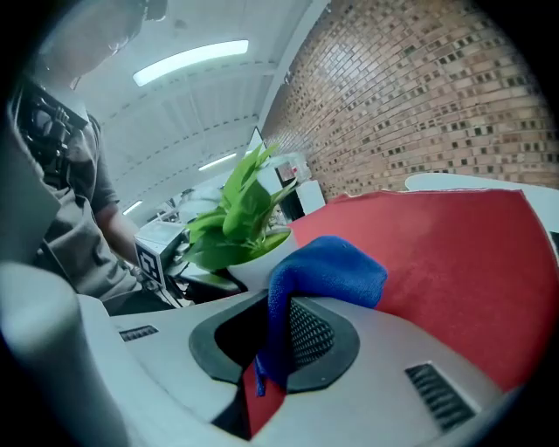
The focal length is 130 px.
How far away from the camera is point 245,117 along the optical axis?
3.091 m

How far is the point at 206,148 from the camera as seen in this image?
12.343 ft

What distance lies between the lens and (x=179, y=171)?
4148mm

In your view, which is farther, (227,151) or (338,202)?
(227,151)

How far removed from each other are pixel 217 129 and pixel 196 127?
23.05 inches

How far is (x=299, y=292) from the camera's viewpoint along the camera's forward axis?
9.6 centimetres

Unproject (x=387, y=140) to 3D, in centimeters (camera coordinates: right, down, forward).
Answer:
(106.9, -81.0, 93.7)

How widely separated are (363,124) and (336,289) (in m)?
1.713

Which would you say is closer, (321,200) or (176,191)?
(321,200)

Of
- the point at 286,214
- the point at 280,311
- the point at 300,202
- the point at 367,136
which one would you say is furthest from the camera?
the point at 286,214

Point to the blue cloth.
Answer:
[328, 272]

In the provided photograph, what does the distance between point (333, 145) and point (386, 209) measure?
67.38 inches

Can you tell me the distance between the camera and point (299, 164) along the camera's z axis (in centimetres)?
211.0

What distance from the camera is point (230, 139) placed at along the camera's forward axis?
12.746 ft

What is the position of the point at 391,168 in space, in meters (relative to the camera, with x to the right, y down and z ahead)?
(1.165, -0.555, 1.043)

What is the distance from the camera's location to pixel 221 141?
3784mm

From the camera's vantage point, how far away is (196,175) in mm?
4919

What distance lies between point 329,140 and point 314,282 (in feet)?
6.718
